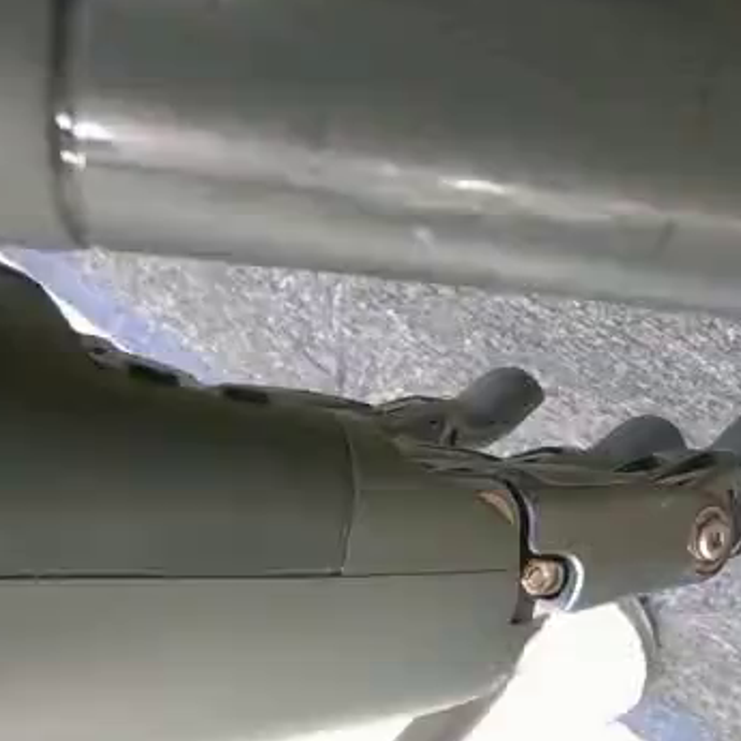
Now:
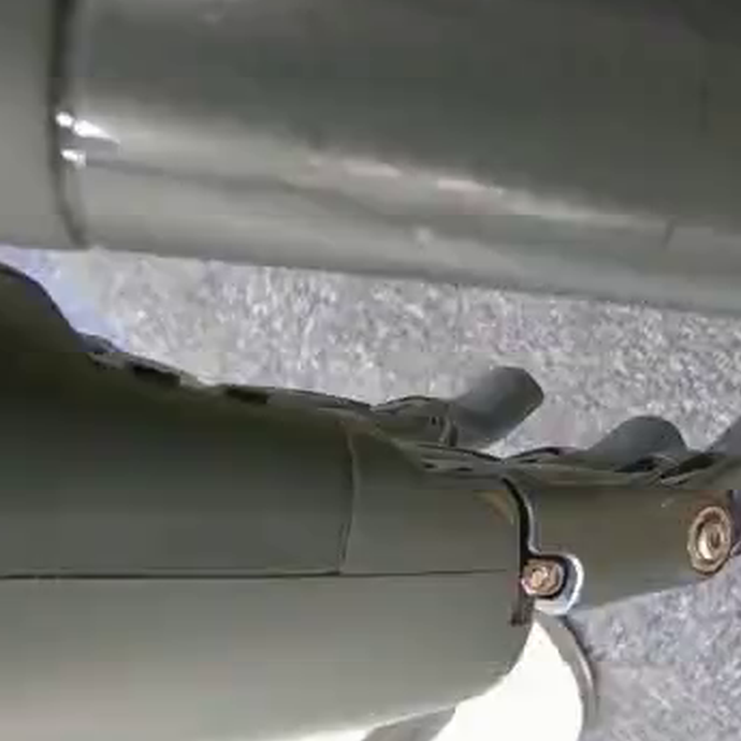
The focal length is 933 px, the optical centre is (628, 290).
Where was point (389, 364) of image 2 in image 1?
[422, 328]
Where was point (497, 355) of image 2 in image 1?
[530, 303]
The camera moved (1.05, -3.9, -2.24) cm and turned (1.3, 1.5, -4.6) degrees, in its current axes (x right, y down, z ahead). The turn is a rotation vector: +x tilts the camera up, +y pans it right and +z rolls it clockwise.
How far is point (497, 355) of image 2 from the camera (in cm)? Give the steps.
Match in image 1: (530, 303)
Lens distortion: small
Without the rotation = (530, 303) rotated by (-1.3, -1.5, 4.6) degrees = (504, 315)
Shift in y = 315 − 355 = -40 px
Pixels from centre = 315 − 290 = 25 px
Depth = (focal length × move down − pixels from centre × move ahead) ÷ shift = (933 × (-3.9) − 25 × (-2.24)) ÷ (-40) = (-3638.7 − (-56)) ÷ (-40) = -3582.7 ÷ (-40) = 89.6 cm
